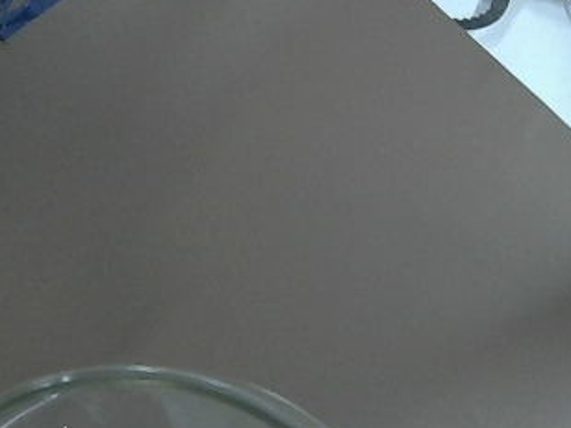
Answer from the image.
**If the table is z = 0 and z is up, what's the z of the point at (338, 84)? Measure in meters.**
0.000

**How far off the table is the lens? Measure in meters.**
0.374

